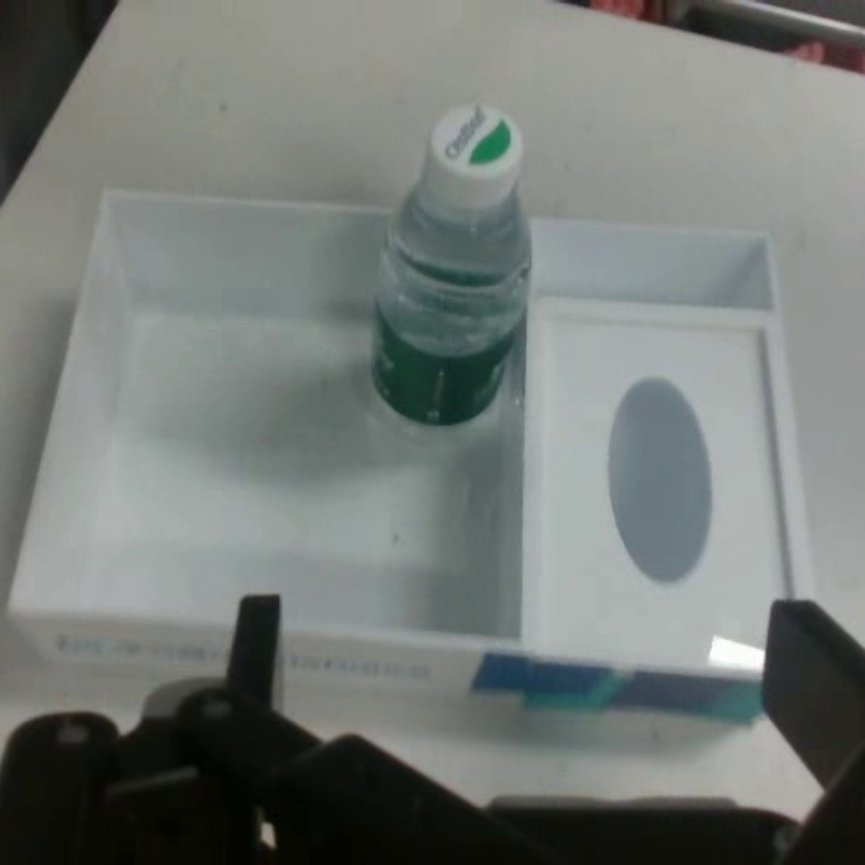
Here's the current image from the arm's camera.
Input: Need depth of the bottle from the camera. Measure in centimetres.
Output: 41.2 cm.
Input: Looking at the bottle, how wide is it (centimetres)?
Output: 5.7 cm.
